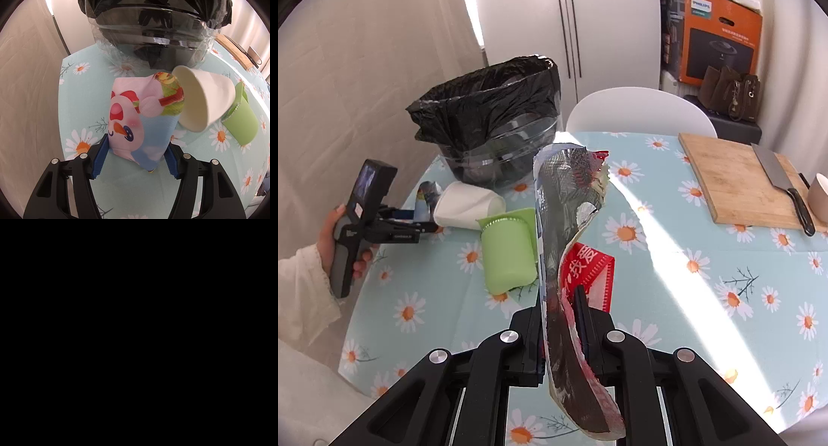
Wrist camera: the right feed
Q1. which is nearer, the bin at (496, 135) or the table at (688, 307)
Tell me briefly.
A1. the table

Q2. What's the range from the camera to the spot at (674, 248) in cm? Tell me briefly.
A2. Its depth is about 28.2 cm.

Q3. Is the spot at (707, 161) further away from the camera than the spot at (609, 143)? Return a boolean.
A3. False

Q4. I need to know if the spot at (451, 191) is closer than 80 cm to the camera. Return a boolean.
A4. True

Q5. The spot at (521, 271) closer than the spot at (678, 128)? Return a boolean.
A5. True

